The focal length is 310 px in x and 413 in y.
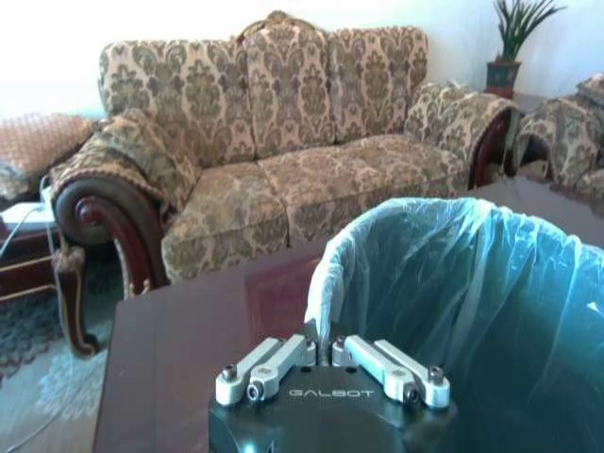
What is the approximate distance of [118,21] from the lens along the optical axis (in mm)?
1734

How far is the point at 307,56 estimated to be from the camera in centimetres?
189.8

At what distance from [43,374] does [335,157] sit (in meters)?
1.612

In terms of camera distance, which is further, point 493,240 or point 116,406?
point 116,406

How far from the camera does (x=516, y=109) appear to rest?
1.742 m

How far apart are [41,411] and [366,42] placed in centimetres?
220.9

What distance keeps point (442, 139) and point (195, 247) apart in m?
1.519

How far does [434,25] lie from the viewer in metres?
2.495

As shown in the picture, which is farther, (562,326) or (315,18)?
(315,18)

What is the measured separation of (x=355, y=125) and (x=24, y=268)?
1773 mm

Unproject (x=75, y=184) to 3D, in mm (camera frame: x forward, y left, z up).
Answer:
(1109, 842, 120)

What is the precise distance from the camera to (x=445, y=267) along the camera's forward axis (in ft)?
1.093

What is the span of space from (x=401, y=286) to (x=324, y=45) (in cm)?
185.0

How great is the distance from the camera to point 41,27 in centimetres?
162.3

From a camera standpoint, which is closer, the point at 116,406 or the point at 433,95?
the point at 116,406

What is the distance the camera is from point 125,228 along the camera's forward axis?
1.197 m

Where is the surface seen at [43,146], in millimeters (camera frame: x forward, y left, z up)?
(1375, 1185, 277)

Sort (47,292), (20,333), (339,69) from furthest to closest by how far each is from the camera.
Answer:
(339,69)
(20,333)
(47,292)

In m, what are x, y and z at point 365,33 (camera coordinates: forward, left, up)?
(2.026, -0.389, 0.967)

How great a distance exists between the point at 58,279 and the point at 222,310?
874 millimetres

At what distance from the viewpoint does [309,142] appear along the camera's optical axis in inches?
76.77

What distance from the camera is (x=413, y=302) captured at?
33.3cm

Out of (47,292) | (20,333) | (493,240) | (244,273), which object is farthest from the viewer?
(20,333)
